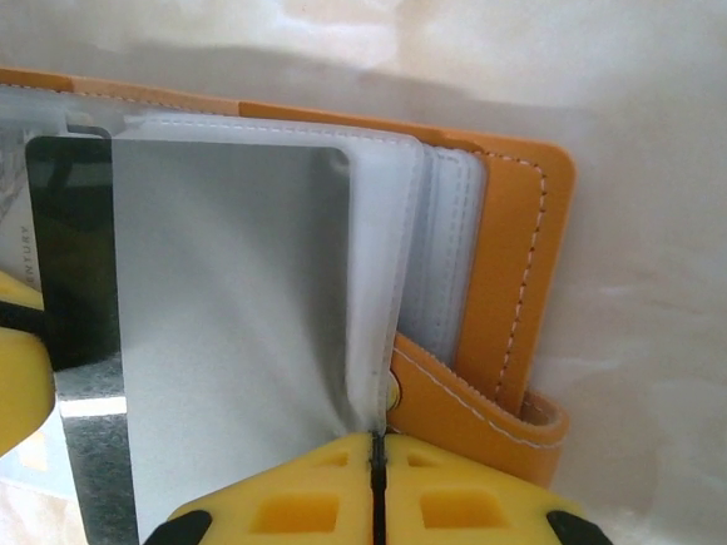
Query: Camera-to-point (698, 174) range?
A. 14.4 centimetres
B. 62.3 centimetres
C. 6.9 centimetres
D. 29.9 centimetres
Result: C. 6.9 centimetres
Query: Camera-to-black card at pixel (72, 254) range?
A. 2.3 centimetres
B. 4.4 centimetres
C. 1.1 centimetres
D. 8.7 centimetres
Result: D. 8.7 centimetres
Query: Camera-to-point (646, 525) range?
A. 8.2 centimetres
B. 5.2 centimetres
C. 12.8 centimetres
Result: A. 8.2 centimetres
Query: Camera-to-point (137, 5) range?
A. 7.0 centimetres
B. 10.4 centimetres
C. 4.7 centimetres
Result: B. 10.4 centimetres
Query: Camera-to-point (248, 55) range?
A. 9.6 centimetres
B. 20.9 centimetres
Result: A. 9.6 centimetres
